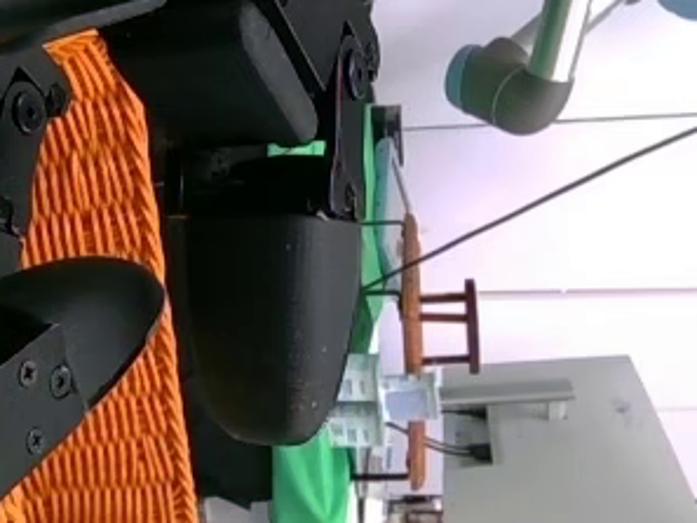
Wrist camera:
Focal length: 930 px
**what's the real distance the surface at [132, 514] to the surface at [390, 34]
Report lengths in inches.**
65.3 in

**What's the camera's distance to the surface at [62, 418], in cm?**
11.8 cm

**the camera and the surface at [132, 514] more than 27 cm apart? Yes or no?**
Yes

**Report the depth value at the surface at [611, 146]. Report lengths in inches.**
82.8 in

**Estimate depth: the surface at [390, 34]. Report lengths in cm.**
199.5 cm

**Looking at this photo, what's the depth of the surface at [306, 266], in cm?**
13.1 cm

